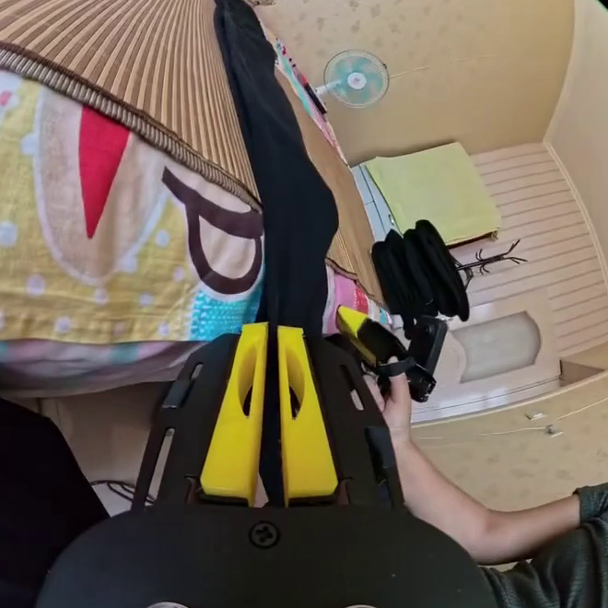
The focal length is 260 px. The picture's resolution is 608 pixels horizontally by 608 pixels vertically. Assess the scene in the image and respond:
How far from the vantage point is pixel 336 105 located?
1.384 metres

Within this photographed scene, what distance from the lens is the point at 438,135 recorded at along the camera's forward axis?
1729 millimetres

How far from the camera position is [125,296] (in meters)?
0.108

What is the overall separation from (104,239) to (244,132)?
0.218m

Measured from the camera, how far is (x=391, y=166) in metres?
1.867

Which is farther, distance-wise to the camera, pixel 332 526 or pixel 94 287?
pixel 94 287

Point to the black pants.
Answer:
(287,185)

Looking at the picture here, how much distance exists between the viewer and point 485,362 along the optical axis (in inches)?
72.28

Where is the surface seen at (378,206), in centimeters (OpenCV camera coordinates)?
(56.6, -73.7, 188.8)

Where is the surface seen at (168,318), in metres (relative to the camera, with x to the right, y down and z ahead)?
(-0.077, 0.007, 0.136)

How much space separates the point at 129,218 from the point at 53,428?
21.3 cm

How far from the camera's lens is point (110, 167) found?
85mm

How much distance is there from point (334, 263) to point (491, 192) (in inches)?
93.57

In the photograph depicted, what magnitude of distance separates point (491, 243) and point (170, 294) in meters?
2.369

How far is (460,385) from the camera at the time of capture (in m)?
1.892

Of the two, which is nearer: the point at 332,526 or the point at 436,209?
the point at 332,526

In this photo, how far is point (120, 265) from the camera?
100 millimetres

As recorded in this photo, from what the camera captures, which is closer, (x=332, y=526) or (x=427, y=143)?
(x=332, y=526)
